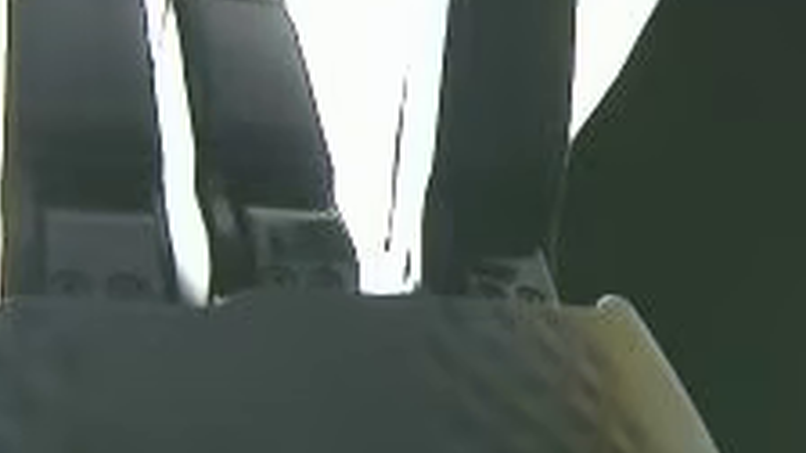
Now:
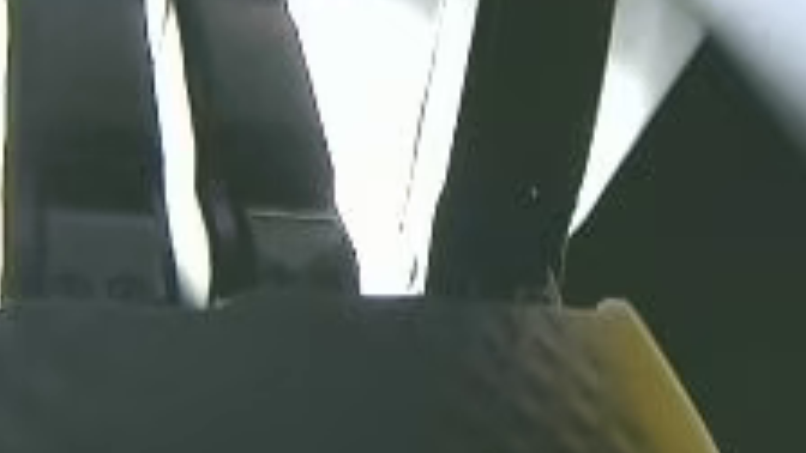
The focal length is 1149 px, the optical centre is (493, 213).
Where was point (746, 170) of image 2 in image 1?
[776, 10]
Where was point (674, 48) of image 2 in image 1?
out of view
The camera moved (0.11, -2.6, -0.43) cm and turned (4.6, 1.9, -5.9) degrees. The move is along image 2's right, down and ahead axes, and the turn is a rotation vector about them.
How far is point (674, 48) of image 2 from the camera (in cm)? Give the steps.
In image 1: out of view, so can't triangulate
Estimated depth ≈ 64.1 cm
